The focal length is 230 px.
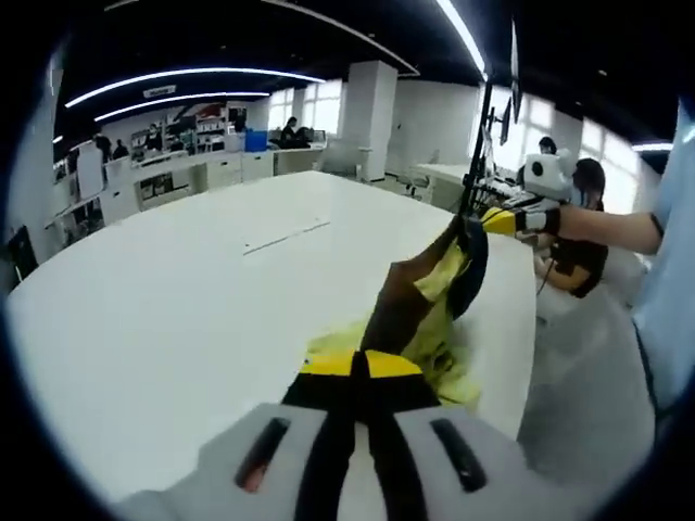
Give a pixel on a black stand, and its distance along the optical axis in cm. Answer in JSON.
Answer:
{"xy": [478, 152], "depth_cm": 87.4}

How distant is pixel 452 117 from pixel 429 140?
0.729 m

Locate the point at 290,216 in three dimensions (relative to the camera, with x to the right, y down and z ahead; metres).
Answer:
(-0.195, -0.116, 0.640)

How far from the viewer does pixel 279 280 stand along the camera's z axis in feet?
1.302

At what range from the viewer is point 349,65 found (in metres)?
3.558

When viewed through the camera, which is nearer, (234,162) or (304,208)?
(304,208)

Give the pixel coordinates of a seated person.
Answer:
(581, 239)

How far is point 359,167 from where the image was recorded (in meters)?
2.998

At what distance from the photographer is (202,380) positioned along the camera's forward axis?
0.671ft

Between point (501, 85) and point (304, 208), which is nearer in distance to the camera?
point (304, 208)

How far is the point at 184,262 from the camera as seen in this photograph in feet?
1.306

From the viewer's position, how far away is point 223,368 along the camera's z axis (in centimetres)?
22.8

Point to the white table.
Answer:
[163, 315]

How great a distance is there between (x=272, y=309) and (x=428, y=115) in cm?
502.3

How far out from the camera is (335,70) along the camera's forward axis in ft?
12.623

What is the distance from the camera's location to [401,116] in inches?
169.34

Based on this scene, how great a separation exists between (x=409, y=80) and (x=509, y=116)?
3.913m

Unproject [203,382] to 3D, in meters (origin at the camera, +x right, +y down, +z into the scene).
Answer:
(-0.190, 0.155, 0.202)

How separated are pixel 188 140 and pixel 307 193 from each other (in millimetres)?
5767

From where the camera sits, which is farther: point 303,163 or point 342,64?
point 342,64
